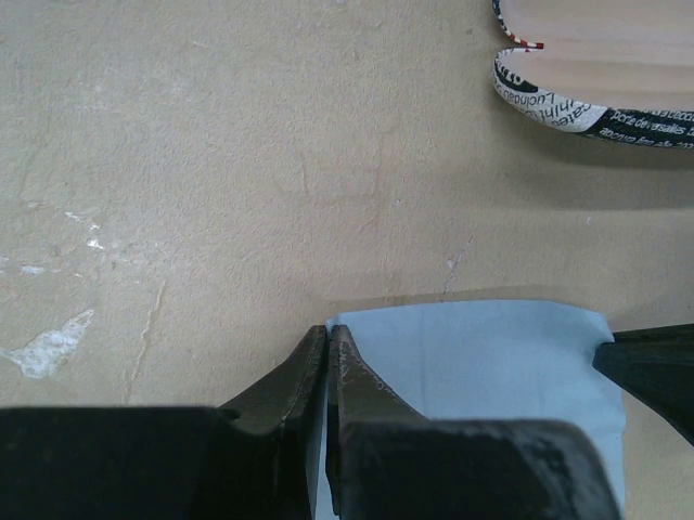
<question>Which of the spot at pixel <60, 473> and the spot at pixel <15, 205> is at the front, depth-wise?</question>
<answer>the spot at pixel <60, 473></answer>
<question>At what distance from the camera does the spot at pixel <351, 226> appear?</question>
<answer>6.2 inches</answer>
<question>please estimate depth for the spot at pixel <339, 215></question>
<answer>6.2 inches</answer>
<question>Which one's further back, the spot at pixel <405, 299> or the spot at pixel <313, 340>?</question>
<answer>the spot at pixel <405, 299></answer>
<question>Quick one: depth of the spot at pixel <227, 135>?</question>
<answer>5.8 inches</answer>
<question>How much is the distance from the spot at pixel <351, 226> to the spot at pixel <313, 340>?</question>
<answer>2.0 inches</answer>
